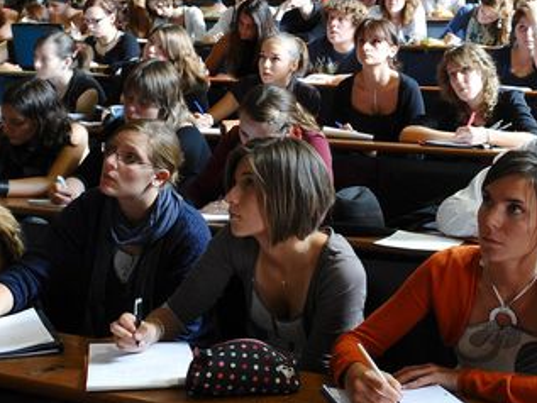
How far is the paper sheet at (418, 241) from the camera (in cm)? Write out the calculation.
Endpoints: (373, 243), (462, 243)
Real size ~ 24.1 cm
Size in the image = 462 - 373 = 89 px
Focal length ~ 990 px
Distance from the camera = focal length * real size / size in the image = 990 * 24.1 / 89 = 268.1 cm
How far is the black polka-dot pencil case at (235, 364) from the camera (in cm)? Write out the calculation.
Endpoints: (186, 377), (299, 373)
Real size ~ 19.4 cm
Size in the image = sqrt((299 - 186)**2 + (377 - 373)**2) = 113 px
Distance from the camera = focal length * real size / size in the image = 990 * 19.4 / 113 = 170.0 cm
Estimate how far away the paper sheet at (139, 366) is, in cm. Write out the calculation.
Endpoints: (86, 366), (189, 366)
Real size ~ 19.1 cm
Size in the image = 189 - 86 = 103 px
Distance from the camera = focal length * real size / size in the image = 990 * 19.1 / 103 = 183.6 cm
